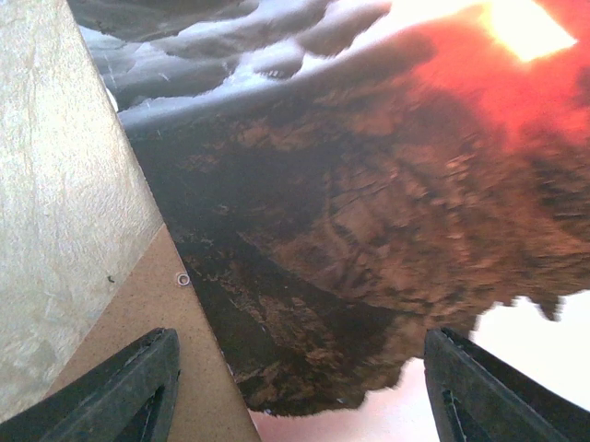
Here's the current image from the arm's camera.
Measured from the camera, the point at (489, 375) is 2.6 inches away.
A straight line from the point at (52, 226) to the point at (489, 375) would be 4.4 inches long.
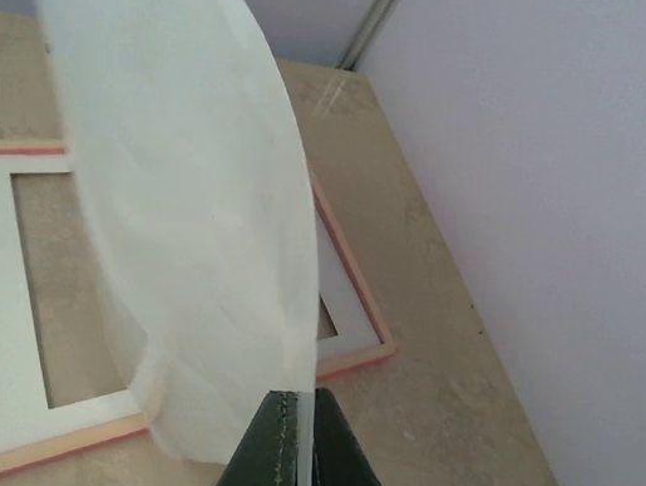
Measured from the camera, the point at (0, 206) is 18.7 inches away.
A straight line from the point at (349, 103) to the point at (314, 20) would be 6.0 inches long.
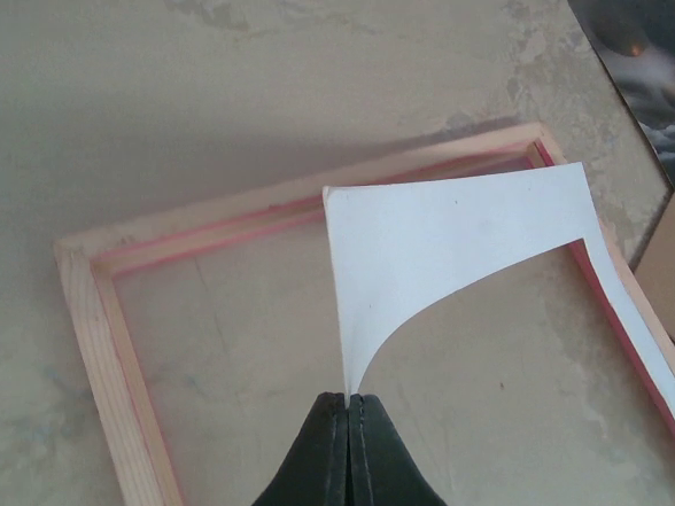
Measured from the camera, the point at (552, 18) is 16.5 inches away.
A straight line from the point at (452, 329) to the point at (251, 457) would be 5.4 inches long.
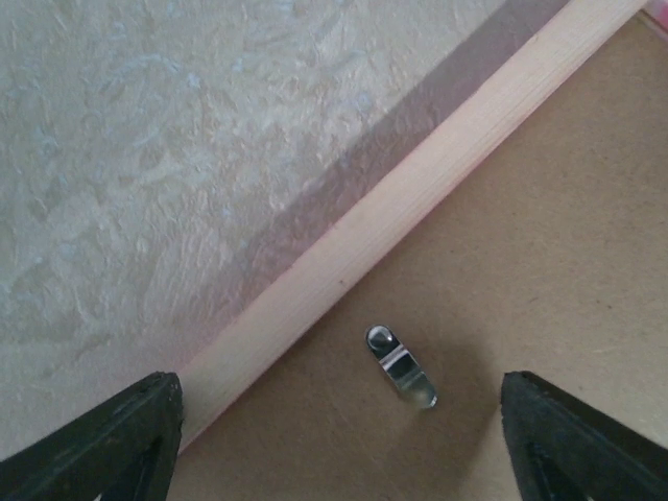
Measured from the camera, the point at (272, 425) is 4.4 inches away.
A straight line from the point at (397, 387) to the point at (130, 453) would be 2.6 inches long.
